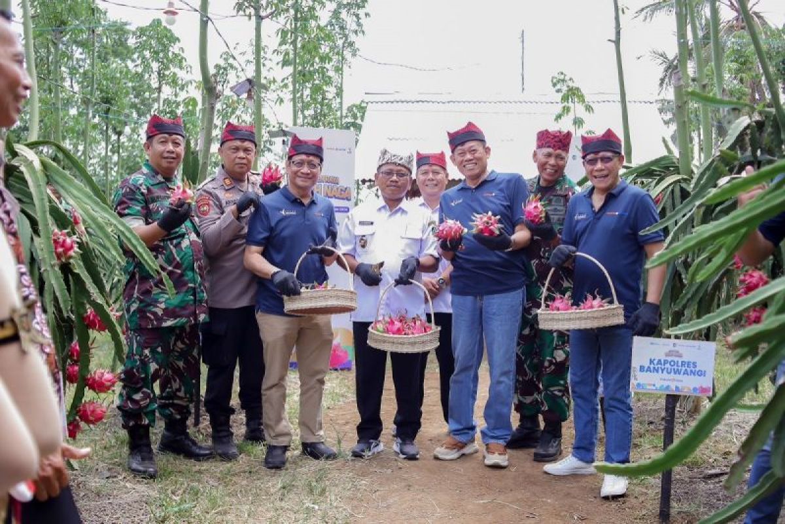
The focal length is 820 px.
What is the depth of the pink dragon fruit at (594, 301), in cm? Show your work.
Endpoints: (579, 303), (608, 303)
Actual span: about 16.9 cm
Span in pixels = 608 - 579 = 29 px
Depth = focal length * actual span / span in pixels = 820 * 16.9 / 29 = 477.9 cm
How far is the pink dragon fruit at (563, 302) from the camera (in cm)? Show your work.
Endpoints: (547, 307), (575, 307)
Actual span: about 16.2 cm
Span in pixels = 575 - 547 = 28 px
Depth = focal length * actual span / span in pixels = 820 * 16.2 / 28 = 474.4 cm
